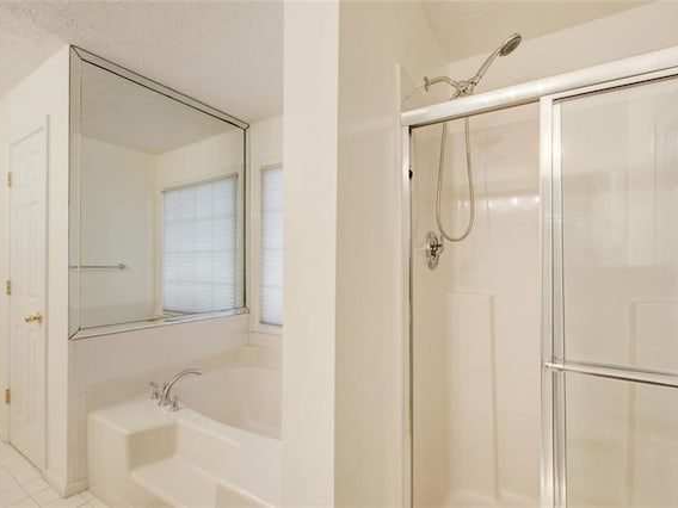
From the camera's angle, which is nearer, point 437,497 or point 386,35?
point 386,35

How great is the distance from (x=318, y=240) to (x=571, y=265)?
792 mm

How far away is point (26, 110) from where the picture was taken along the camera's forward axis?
236 centimetres

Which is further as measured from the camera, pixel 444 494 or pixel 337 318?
pixel 444 494

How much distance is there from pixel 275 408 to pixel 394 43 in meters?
2.42

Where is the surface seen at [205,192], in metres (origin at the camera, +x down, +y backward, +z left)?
(-0.48, -2.85, 1.05)

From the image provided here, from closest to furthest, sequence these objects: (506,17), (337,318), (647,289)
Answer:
(337,318) → (647,289) → (506,17)

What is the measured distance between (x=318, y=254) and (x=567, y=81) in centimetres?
86

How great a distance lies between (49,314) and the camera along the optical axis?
6.82 ft

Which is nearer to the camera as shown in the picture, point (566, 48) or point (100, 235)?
point (566, 48)

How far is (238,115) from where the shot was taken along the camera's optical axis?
295 cm

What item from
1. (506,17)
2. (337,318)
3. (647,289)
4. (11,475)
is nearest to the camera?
(337,318)

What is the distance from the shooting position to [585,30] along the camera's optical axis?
1.74 metres

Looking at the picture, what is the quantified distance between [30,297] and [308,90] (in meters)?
2.37

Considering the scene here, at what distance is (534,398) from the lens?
5.91 ft

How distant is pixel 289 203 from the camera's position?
3.48 ft

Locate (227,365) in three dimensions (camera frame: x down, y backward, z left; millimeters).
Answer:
(876, -2849, 876)

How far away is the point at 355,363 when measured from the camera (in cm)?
106

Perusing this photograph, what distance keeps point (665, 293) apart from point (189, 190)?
275 cm

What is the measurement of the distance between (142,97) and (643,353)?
290 centimetres

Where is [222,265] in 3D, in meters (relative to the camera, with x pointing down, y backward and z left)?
(0.09, -2.93, 0.94)

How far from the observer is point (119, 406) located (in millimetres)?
2104

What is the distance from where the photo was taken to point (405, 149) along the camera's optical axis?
1324 mm
